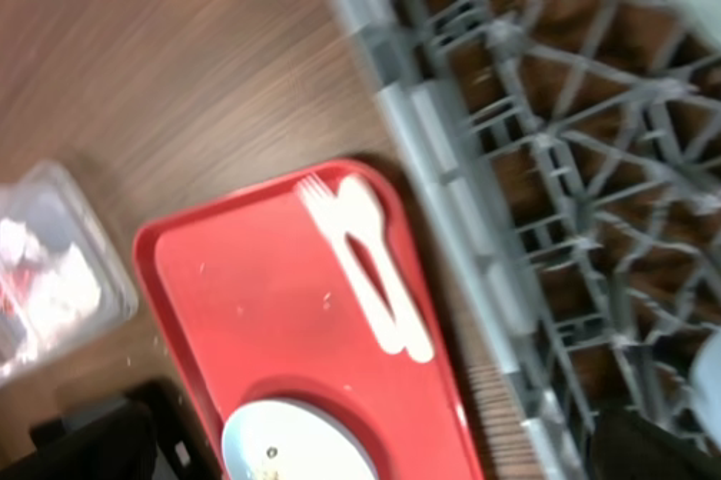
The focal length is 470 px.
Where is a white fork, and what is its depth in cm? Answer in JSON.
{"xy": [318, 199], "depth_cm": 36.2}
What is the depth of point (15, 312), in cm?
60.5
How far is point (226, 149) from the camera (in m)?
0.397
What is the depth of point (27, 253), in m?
0.539
